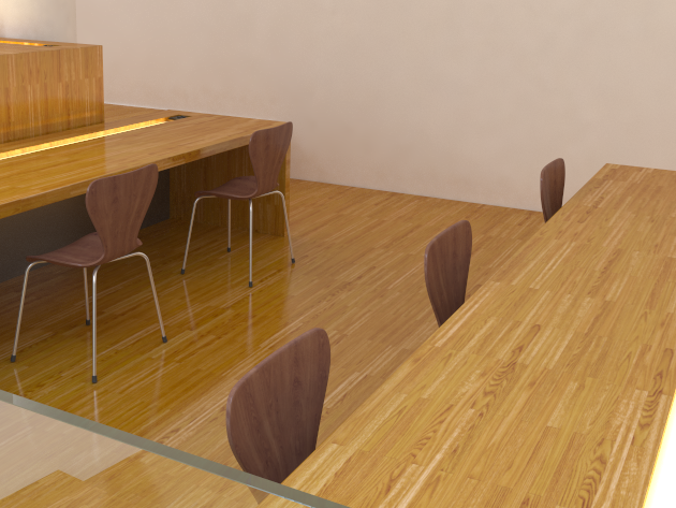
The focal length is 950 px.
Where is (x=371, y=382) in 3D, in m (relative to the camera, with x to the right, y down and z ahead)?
(0.12, 0.44, 3.33)

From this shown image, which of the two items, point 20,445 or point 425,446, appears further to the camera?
point 425,446

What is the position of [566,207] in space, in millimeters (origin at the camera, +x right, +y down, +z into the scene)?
(793, -161, 3308)

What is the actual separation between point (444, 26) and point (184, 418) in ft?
11.3

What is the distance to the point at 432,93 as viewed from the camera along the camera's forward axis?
5.83 meters

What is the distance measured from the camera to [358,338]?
12.2 ft

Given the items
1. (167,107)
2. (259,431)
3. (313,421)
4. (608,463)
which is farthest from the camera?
(167,107)

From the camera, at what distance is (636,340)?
2.14m

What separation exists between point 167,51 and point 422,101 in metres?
1.90

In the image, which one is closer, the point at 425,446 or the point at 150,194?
the point at 425,446

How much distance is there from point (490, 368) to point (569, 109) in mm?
3846

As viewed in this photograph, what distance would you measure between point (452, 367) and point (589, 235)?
3.87ft

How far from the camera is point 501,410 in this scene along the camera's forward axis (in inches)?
70.2

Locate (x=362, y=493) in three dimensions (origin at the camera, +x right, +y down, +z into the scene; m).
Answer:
(0.04, 0.37, 1.50)

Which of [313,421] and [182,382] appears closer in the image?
[313,421]

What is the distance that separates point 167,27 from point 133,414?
161 inches

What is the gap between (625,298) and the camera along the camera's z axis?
2.41 metres

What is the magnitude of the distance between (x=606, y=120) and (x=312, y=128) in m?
1.89

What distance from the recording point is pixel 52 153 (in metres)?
3.94

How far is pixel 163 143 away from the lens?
4.23m

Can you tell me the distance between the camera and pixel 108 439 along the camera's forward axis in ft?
4.25

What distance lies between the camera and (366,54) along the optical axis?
595 centimetres

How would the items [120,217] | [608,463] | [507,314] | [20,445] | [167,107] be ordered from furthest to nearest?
[167,107] → [120,217] → [507,314] → [608,463] → [20,445]
